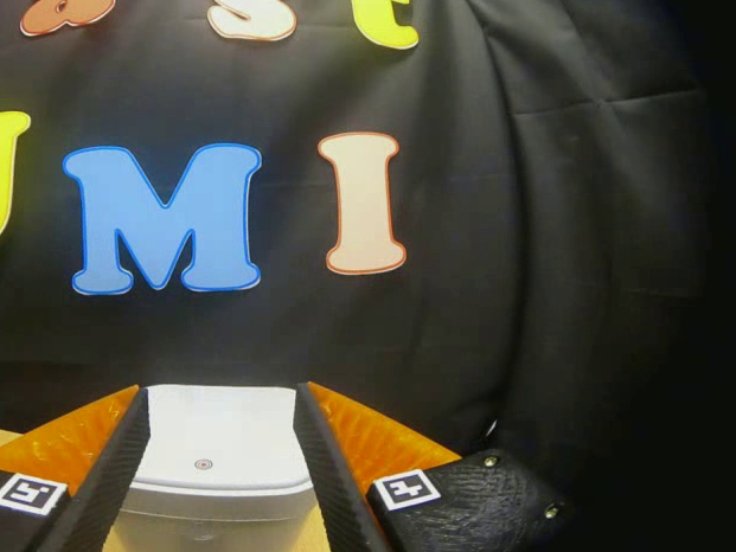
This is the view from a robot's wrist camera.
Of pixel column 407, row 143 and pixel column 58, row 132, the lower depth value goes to pixel column 58, row 132.
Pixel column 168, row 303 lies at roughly 56.9 cm from the camera.
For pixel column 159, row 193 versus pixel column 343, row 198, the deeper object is pixel column 343, row 198.
